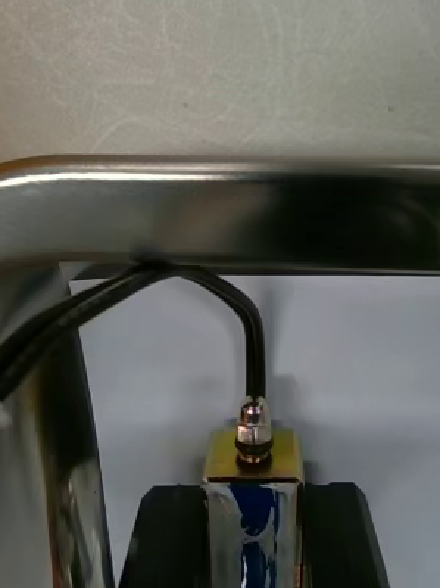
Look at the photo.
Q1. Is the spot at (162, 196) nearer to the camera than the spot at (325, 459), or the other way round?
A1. The spot at (162, 196), it seems.

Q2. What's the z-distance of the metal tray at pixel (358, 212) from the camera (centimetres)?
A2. Roughly 5.9 centimetres from the viewpoint.

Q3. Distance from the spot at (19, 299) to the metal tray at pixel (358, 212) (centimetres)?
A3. It's about 5.2 centimetres.

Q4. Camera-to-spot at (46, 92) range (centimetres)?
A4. Its depth is about 8.8 centimetres.

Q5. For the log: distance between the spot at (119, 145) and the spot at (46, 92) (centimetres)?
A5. Around 1.4 centimetres, point to point.

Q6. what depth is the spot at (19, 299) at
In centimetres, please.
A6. That's 8.6 centimetres.

